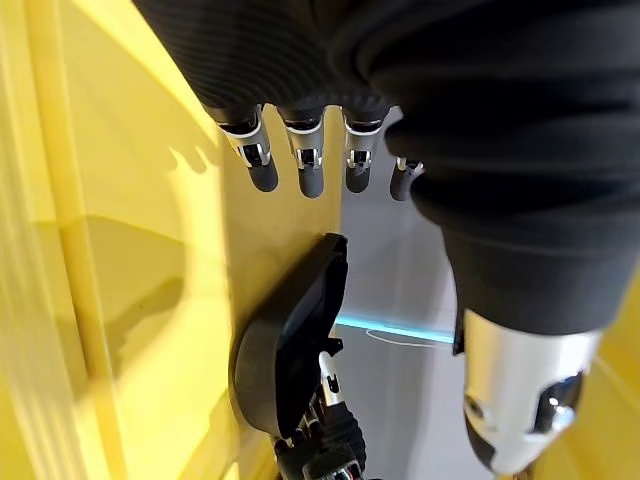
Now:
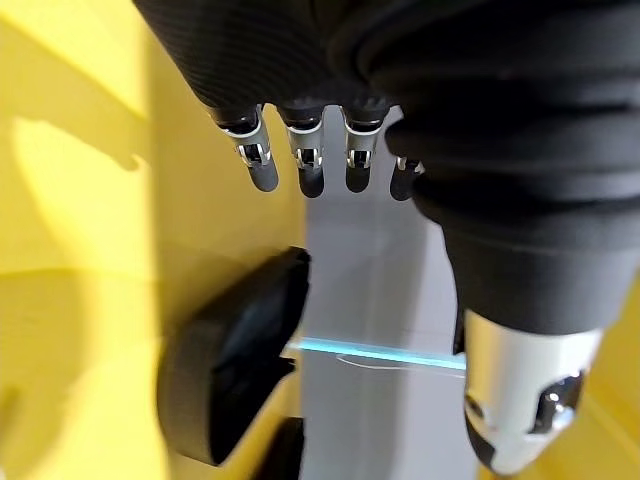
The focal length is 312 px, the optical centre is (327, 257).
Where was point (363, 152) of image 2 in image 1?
on the gripper
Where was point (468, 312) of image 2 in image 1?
on the gripper
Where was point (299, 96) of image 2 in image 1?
on the gripper
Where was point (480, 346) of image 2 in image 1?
on the gripper
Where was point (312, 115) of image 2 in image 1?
on the gripper
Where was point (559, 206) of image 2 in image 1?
on the gripper
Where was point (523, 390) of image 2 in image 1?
on the gripper
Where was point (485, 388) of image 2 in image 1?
on the gripper
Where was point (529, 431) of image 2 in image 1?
on the gripper
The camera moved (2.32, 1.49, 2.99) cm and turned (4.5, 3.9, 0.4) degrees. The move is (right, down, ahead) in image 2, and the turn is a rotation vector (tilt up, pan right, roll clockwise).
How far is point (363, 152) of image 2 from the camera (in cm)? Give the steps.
Same point in image 1: it moves with the camera, so can't triangulate
Estimated depth: about 17.2 cm
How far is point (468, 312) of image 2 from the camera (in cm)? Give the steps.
Same point in image 1: it moves with the camera, so can't triangulate
Estimated depth: about 7.0 cm
